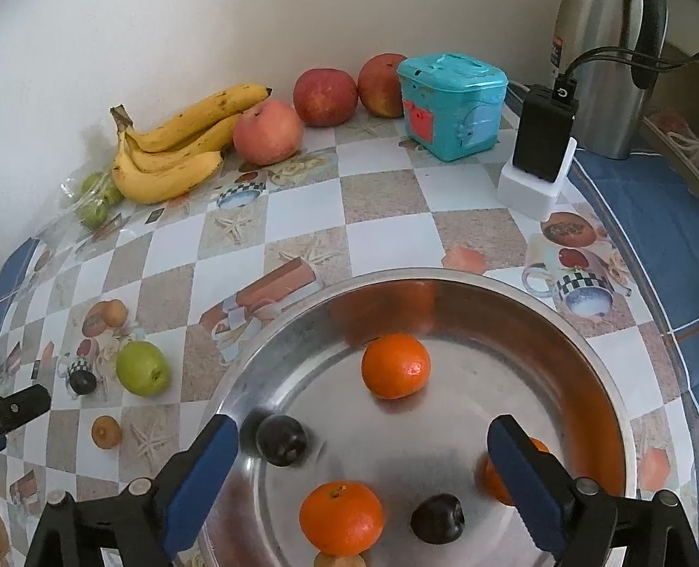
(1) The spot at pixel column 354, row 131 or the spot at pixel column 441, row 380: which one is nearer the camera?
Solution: spot at pixel column 441, row 380
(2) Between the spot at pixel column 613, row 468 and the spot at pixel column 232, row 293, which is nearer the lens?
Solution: spot at pixel column 613, row 468
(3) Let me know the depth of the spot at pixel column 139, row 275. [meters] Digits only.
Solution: 0.277
